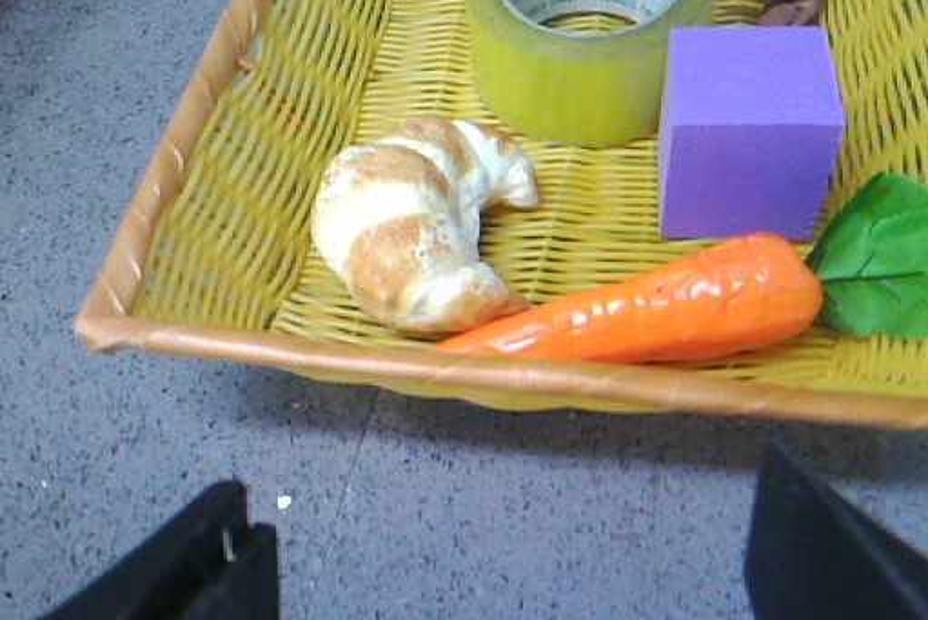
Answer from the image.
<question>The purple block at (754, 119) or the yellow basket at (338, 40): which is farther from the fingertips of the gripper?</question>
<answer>The yellow basket</answer>
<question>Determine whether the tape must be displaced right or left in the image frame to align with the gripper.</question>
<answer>Left</answer>
